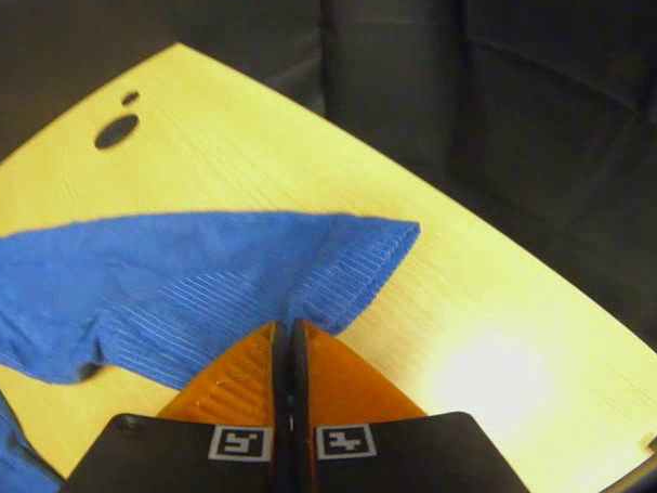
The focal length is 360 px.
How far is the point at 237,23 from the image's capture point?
0.450 m

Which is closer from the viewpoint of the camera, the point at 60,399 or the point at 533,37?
the point at 60,399

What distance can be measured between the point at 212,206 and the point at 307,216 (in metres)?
0.071

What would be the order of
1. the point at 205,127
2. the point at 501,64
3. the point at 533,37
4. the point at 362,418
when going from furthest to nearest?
1. the point at 501,64
2. the point at 533,37
3. the point at 205,127
4. the point at 362,418

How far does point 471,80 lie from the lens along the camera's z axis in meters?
0.480

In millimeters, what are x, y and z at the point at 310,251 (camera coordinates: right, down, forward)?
(-10, 4, 202)

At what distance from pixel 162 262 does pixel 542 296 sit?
9.28 inches

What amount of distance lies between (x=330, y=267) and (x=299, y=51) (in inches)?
24.00

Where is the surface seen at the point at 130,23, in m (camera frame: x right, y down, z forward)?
(-0.267, -0.344, 0.327)

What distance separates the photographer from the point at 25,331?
181 millimetres

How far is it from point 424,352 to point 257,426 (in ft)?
0.399

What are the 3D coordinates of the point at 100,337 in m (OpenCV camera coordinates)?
(-0.138, 0.071, 0.178)

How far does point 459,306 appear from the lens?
0.179 meters

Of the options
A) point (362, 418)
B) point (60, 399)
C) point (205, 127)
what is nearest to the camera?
point (362, 418)

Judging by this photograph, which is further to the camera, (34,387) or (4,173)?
(4,173)

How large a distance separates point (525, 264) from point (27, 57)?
57.2cm

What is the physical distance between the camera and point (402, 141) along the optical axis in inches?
27.67

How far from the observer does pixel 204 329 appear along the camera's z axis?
0.596ft

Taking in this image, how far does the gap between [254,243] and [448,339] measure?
13.1cm

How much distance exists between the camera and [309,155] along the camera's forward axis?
0.245 m

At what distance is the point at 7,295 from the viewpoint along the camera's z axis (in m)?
0.198

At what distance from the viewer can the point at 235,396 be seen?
88 mm
